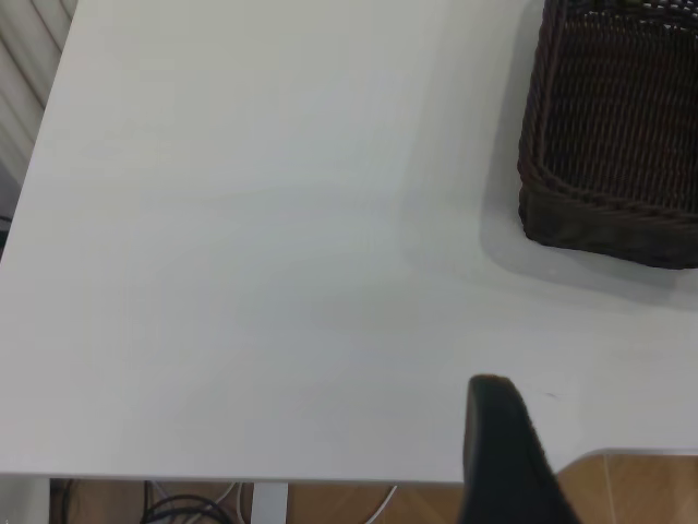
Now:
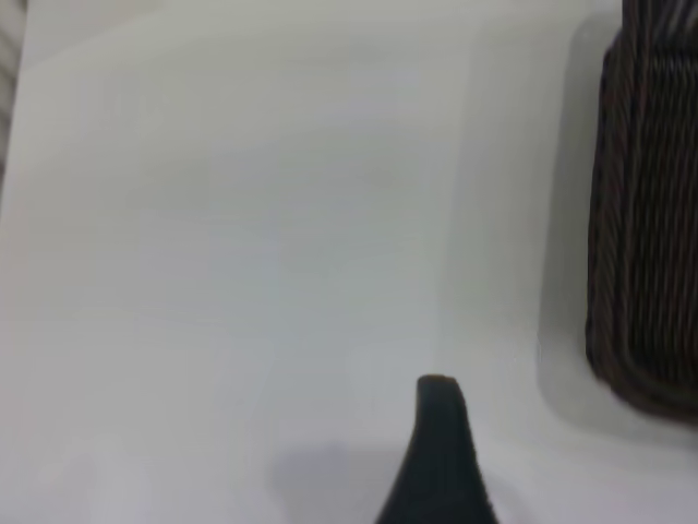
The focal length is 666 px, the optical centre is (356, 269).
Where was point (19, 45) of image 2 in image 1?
out of view
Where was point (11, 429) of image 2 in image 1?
[37, 249]
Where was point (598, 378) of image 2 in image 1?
[525, 234]
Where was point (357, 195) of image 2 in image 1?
[345, 100]
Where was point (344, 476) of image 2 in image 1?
[316, 300]
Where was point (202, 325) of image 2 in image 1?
[208, 184]
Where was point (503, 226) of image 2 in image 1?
[462, 129]
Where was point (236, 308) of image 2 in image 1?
[237, 173]
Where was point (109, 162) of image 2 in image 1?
[144, 62]
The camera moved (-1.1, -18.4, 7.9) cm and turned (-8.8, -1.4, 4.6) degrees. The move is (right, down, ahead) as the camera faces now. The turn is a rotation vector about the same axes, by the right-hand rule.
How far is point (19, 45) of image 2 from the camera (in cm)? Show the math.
Same point in image 1: out of view, so can't triangulate
Depth by eye ≈ 53.6 cm
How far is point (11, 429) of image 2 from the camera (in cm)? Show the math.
Same point in image 1: (37, 249)
Lens distortion: small
Corrected for the turn = (37, 249) rotated by (8.8, 1.4, -4.6) degrees = (48, 172)
Disparity in y = 172 - 429 = -257 px
Pixels from centre = 172 - 269 = -97 px
Depth = (focal length × move down - pixels from centre × move ahead) / disparity = (666 × (-18.4) - (-97) × 7.9) / (-257) = (-12254.4 - (-766.3)) / (-257) = -11488.1 / (-257) = 44.7 cm
